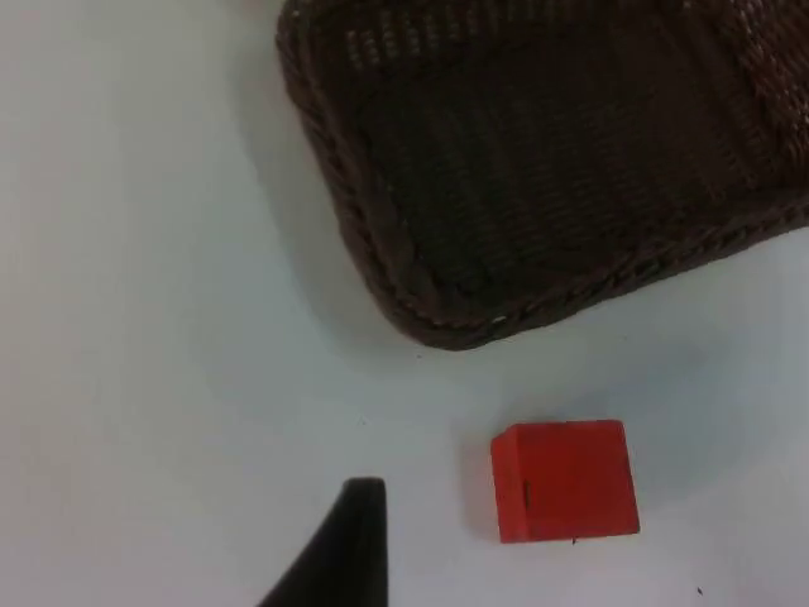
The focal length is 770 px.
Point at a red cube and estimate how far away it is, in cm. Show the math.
Pixel: (565, 481)
Opposite edges: (495, 488), (631, 472)
Span in pixels = sqrt((631 - 495)^2 + (488 - 472)^2) = 137 px
Real span ≈ 6.4 cm
Distance = focal length * real span / span in pixels = 770 * 6.4 / 137 = 36.0 cm
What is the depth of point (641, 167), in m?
0.425
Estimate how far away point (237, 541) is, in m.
0.352
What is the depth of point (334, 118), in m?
0.353
